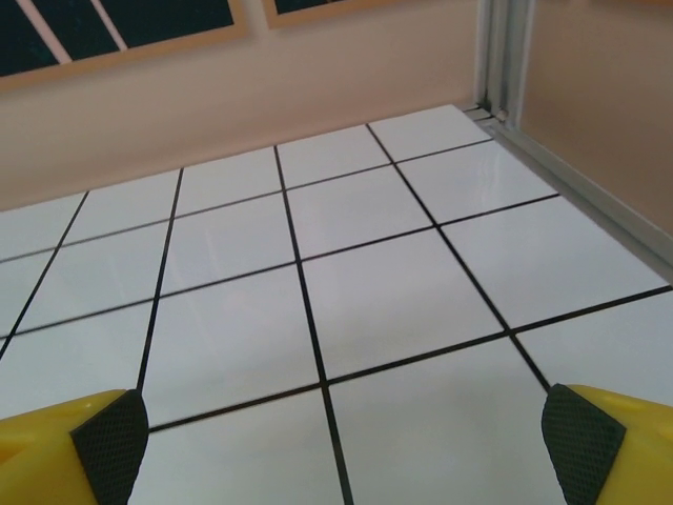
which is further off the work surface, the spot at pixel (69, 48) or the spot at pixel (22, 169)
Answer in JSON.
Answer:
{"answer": "spot at pixel (69, 48)"}
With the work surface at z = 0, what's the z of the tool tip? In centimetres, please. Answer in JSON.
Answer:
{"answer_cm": 9.8}
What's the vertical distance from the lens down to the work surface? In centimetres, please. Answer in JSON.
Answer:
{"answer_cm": 18.4}
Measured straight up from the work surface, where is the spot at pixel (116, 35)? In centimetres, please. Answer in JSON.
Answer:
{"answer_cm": 12.6}
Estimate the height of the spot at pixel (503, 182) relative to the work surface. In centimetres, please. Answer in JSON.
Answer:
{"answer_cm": 0.0}
